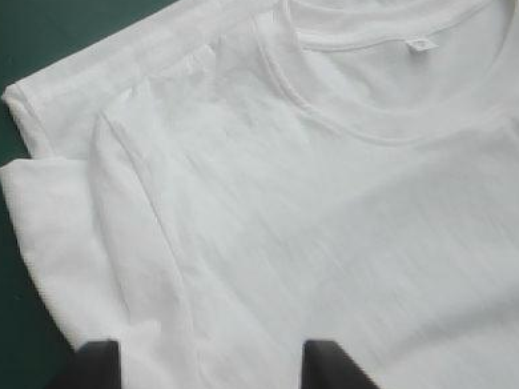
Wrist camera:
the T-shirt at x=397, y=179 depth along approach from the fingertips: 27.7 cm
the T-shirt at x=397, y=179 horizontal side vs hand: right
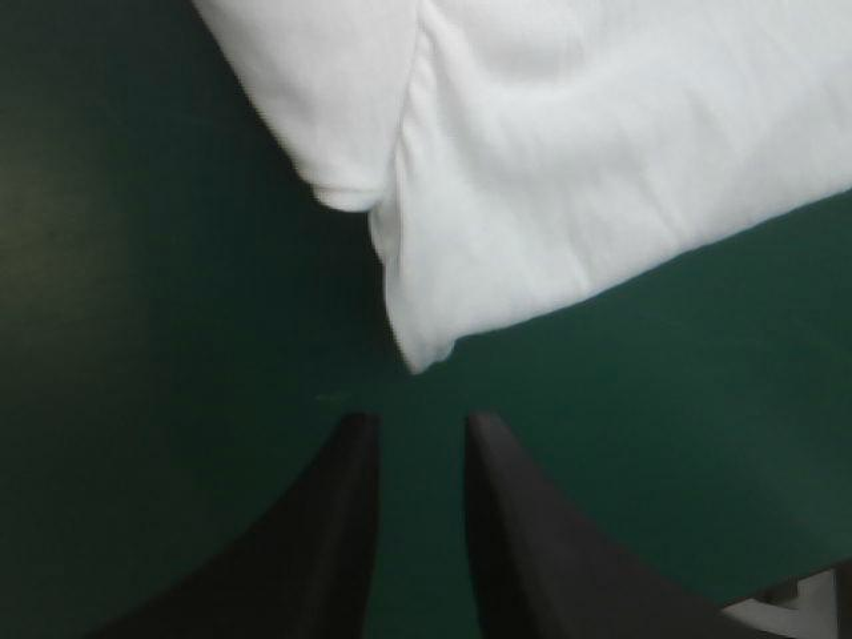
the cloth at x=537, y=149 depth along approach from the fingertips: 4.4 cm
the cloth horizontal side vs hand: right
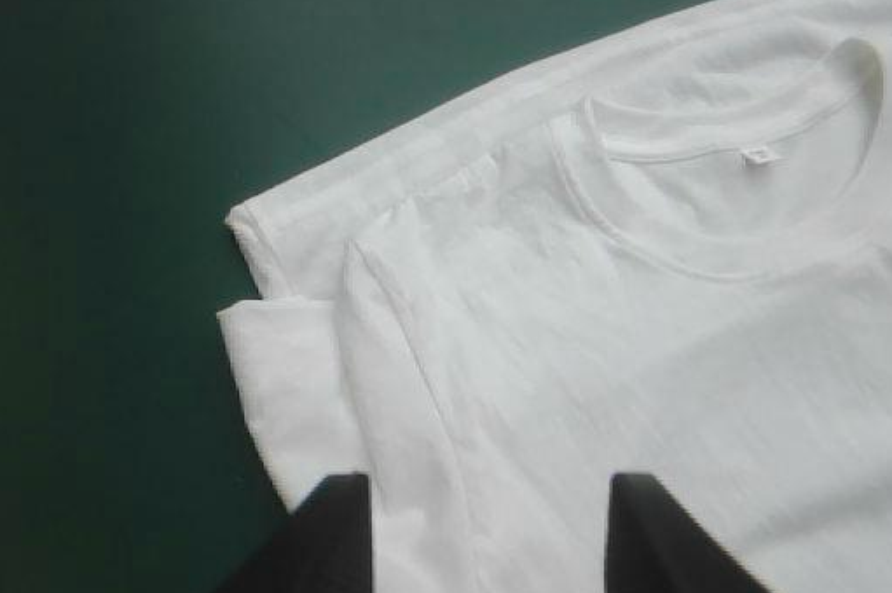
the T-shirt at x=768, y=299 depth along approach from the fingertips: 28.3 cm
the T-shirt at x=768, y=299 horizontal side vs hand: right
